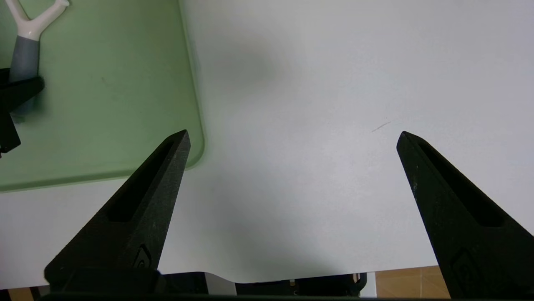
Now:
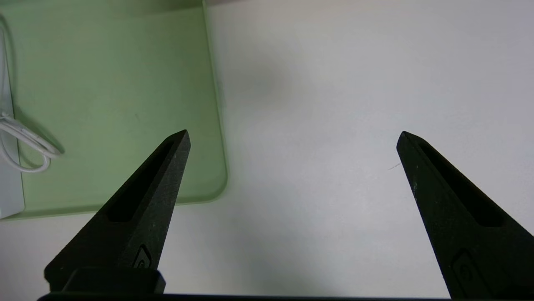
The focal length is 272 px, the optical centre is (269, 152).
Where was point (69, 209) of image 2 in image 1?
[37, 183]
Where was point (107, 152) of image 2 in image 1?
[73, 121]
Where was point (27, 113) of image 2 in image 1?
out of view
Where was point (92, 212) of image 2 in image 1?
[62, 186]
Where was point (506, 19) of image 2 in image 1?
out of view
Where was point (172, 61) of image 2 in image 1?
[139, 18]
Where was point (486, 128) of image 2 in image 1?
[469, 89]
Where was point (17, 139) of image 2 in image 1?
out of view
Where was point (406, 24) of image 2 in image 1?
out of view
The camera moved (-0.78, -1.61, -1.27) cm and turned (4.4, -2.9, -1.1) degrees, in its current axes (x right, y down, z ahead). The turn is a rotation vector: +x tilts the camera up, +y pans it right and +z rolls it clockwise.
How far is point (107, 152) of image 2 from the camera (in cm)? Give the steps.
Match in image 1: (73, 121)
Lens distortion: small
Without the rotation = (73, 121) rotated by (-4.4, 2.9, 1.1) degrees = (95, 139)
Shift in y = 139 − 152 = -13 px
Pixels from centre = 139 − 152 = -13 px
Depth = (focal length × move down − pixels from centre × move ahead) ÷ shift = (272 × (-1.61) − (-13) × (-1.27)) ÷ (-13) = (-437.92 − 16.51) ÷ (-13) = -454.43 ÷ (-13) = 35.0 cm
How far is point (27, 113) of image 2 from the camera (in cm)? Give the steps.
Match in image 1: out of view, so can't triangulate
Estimated depth ≈ 34.4 cm
